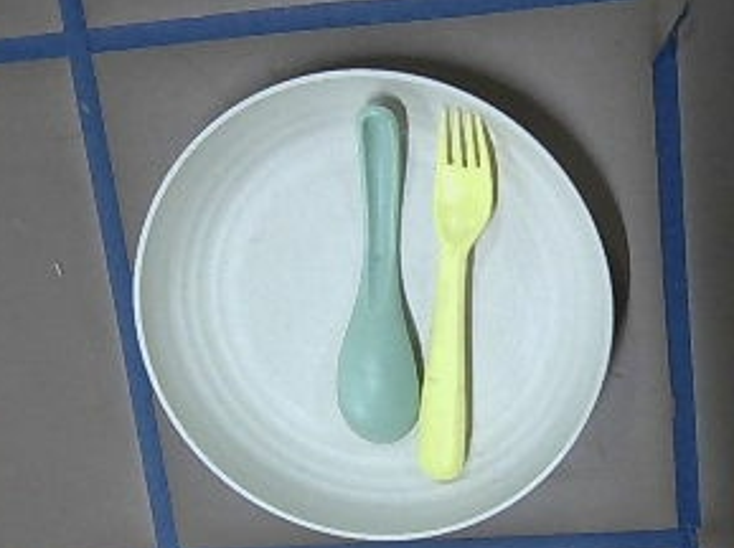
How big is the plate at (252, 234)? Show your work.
Physical size ≈ 20.0 cm
Edge pixels: (135, 304), (610, 304)
Apparent size = 610 - 135 = 475 px
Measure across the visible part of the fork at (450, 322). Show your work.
Physical size ≈ 16.0 cm
Edge pixels: (435, 477), (472, 111)
Apparent size = √((472 - 435)² + (477 - 111)²) = 368 px
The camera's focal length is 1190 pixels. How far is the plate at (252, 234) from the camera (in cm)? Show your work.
Depth = focal length · physical size / apparent size = 1190 · 20.0 / 475 = 50.1 cm
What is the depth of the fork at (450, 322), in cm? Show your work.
Depth = focal length · physical size / apparent size = 1190 · 16.0 / 368 = 51.7 cm
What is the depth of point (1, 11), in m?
0.49
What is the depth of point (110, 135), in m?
0.50
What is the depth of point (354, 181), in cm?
49.7
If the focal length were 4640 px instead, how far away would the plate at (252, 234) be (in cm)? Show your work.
Depth = focal length · physical size / apparent size = 4640 · 20.0 / 475 = 195.4 cm
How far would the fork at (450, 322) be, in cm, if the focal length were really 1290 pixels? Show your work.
Depth = focal length · physical size / apparent size = 1290 · 16.0 / 368 = 56.1 cm
